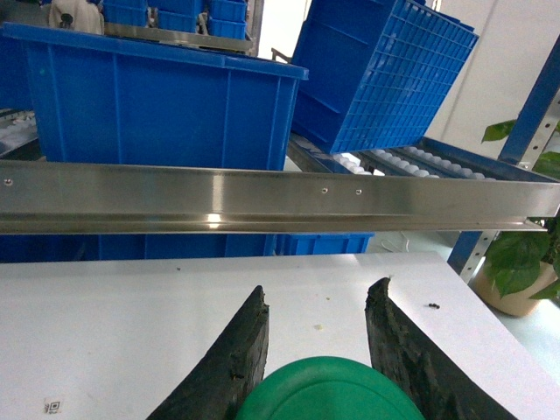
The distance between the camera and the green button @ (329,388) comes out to 68 mm.
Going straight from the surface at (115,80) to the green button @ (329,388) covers 452 mm.
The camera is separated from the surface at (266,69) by 449 mm.
